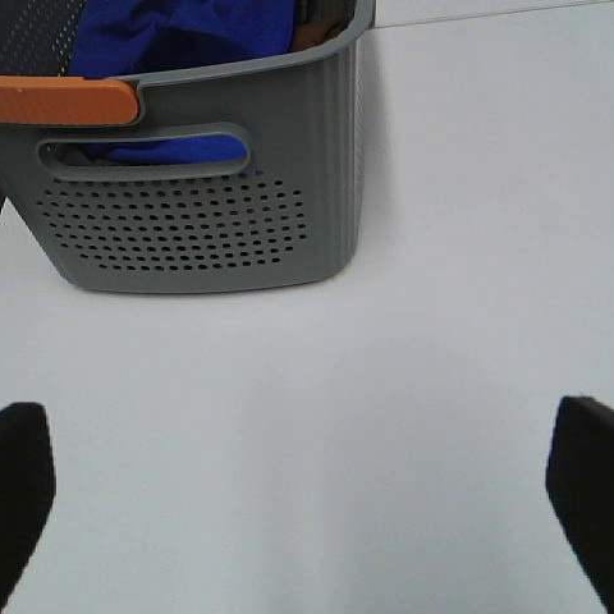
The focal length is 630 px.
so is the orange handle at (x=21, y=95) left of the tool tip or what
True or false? true
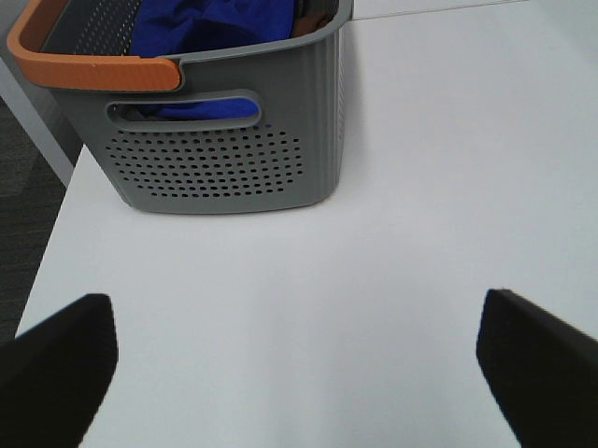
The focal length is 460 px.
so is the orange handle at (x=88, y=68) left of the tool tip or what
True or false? true
